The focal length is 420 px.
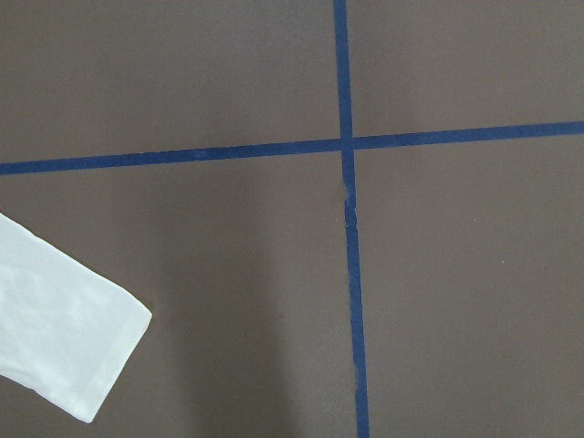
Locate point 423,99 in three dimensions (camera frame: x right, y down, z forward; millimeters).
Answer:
(105, -94, 338)

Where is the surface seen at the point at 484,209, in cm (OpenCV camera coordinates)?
(15.4, -0.7, 34.0)

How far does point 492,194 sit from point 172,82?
27.6cm

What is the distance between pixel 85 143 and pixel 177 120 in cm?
8.1

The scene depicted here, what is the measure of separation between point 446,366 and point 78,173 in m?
0.35

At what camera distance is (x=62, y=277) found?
359mm

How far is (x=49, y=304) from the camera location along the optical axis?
0.36m

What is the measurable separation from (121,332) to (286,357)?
14.1cm

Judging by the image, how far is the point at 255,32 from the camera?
342 millimetres

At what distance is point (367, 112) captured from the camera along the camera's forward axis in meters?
0.34

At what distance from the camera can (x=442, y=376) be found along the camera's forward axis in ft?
1.14

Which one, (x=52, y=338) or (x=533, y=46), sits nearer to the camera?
(x=533, y=46)

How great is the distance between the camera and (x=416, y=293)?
1.136 ft

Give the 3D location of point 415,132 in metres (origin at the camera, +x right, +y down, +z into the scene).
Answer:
(0.099, -0.068, 0.340)

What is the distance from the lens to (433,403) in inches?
13.77

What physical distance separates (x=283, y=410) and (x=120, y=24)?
0.35 m

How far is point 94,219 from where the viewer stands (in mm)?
356

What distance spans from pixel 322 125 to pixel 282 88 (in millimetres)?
44

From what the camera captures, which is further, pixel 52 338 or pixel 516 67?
pixel 52 338

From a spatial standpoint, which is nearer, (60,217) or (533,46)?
(533,46)

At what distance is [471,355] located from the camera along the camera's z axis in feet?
1.14
